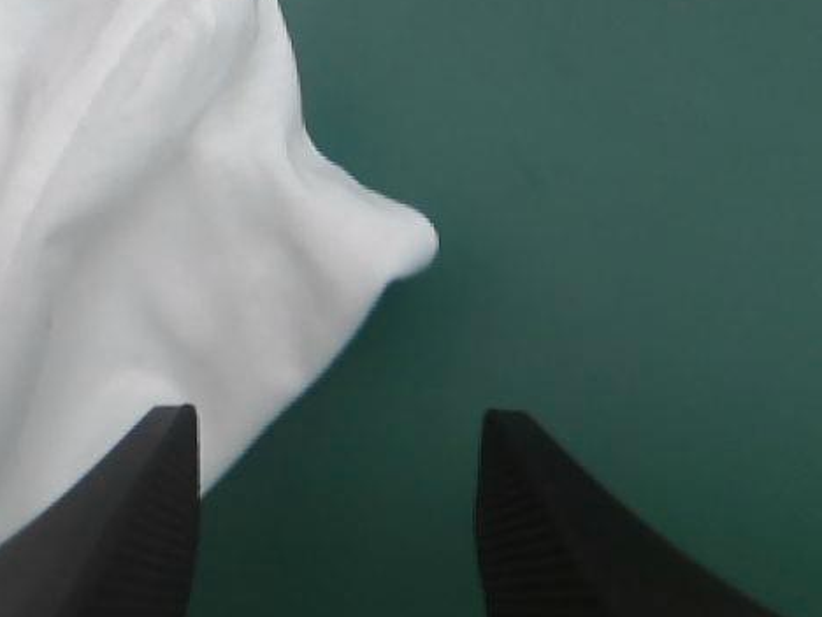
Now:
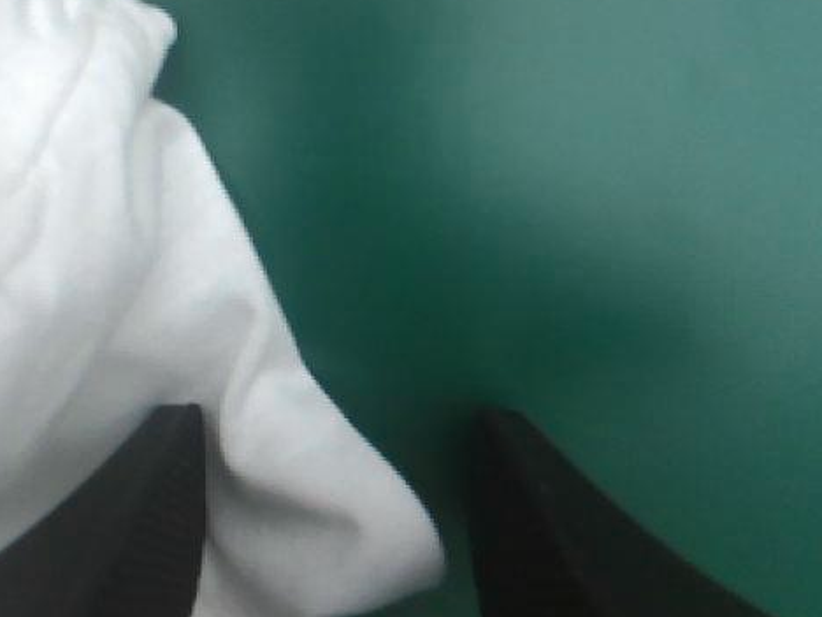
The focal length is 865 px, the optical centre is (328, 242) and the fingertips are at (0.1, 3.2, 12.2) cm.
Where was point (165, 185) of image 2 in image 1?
[253, 19]
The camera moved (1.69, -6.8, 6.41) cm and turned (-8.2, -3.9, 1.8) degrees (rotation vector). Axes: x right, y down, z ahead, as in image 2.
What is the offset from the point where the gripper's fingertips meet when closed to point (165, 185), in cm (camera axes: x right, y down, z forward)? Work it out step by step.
Same point in image 1: (253, 19)
Lens distortion: small
With the camera's turn undone = (253, 19) rotated by (8.2, 3.9, -1.8) degrees = (301, -116)
Disparity in y = -116 − 185 = -301 px
Pixels from centre = -116 − 242 = -358 px
Depth = (focal length × move down − pixels from centre × move ahead) / disparity = (865 × (-6.8) − (-358) × 6.41) / (-301) = (-5882 − (-2294.78)) / (-301) = -3587.22 / (-301) = 11.9 cm
Right of the camera = (x − centre x) × depth / focal length = (165 − 328) × 11.9 / 865 = -2.2 cm
Down from the camera = (y − centre y) × depth / focal length = (185 − 242) × 11.9 / 865 = -0.8 cm
Offset = (right, down, depth) − fingertips = (-2.2, -0.8, 11.9) − (0.1, 3.2, 12.2) = (-2.3, -4.0, -0.3) cm
Would the fingertips close on that exact spot? no
